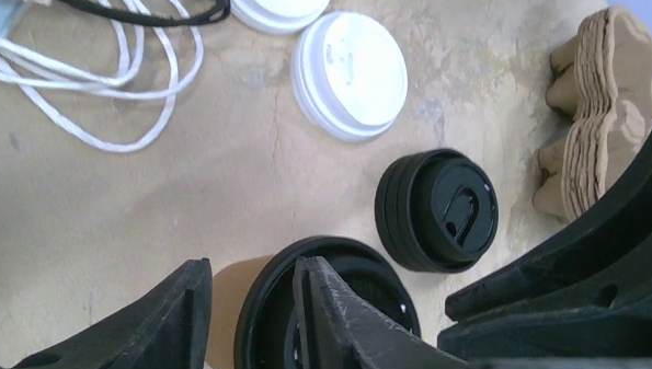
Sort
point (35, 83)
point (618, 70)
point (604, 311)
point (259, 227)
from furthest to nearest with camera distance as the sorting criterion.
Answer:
point (618, 70) > point (259, 227) > point (35, 83) > point (604, 311)

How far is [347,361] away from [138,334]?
3.8 centimetres

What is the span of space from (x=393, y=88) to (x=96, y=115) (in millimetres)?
197

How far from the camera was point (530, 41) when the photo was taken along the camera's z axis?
48.2 cm

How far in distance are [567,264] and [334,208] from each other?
0.155 meters

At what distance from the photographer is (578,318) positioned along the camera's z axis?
0.546 ft

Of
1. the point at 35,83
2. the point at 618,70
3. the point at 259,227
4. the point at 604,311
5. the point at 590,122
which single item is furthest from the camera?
the point at 618,70

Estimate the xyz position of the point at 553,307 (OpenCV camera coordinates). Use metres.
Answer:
(0.081, 0.044, 0.176)

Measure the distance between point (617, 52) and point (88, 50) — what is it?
1.520 feet

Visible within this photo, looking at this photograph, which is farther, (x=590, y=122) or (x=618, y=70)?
(x=618, y=70)

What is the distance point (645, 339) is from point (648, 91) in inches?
15.50

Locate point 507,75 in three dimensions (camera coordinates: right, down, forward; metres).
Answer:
(0.167, -0.102, 0.454)

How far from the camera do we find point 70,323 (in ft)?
0.725

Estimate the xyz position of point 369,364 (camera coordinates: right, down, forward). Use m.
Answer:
(0.006, 0.026, 0.067)

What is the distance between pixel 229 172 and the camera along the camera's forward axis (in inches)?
11.02

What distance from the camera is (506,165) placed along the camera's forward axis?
0.437 m

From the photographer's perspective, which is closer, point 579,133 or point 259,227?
point 259,227

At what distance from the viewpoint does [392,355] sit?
0.242 ft

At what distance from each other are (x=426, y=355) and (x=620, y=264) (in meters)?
0.118

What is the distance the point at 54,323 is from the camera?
0.217m

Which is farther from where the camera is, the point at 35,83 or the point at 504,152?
the point at 504,152

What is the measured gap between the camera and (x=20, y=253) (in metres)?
0.212

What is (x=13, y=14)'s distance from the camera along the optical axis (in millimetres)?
212
